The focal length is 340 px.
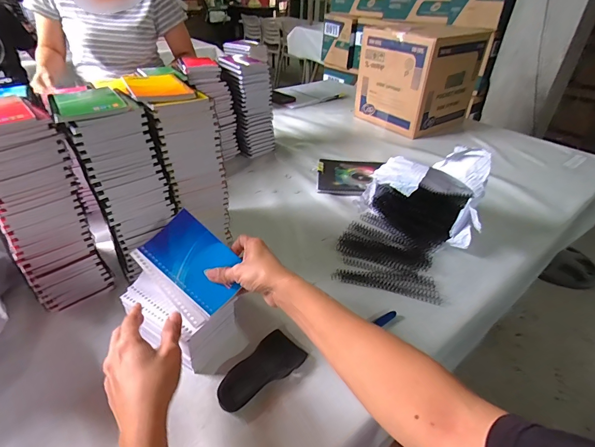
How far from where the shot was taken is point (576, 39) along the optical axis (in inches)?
44.32

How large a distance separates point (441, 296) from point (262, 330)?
0.281 meters

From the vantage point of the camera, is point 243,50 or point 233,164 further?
point 243,50

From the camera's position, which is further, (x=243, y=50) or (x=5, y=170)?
(x=243, y=50)

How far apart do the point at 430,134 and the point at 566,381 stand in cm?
101.3

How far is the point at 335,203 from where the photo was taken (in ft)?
2.413

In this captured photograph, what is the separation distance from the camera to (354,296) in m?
0.527

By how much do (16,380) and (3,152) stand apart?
273mm

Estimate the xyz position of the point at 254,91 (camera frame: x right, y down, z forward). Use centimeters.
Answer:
(-11.1, -33.7, 85.8)

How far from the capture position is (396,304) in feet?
1.697

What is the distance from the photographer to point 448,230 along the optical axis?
62.5 cm

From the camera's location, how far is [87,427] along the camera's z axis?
0.373m

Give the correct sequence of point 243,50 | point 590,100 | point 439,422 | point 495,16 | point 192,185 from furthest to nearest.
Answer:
1. point 590,100
2. point 495,16
3. point 243,50
4. point 192,185
5. point 439,422

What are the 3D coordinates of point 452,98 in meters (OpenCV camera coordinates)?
(0.484, -0.388, 1.046)

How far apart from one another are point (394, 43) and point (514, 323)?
118.8 cm

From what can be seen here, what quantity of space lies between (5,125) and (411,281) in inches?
22.77

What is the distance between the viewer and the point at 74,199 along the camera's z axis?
458 millimetres

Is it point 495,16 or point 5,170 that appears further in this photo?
point 495,16

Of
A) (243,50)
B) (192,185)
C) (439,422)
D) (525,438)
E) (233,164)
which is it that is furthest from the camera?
(243,50)

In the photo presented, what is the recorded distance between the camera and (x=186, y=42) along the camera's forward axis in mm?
1166

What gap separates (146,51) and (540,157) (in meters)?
1.216

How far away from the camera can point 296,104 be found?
1274 mm

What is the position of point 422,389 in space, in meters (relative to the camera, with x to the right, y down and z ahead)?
(0.104, 0.138, 0.278)
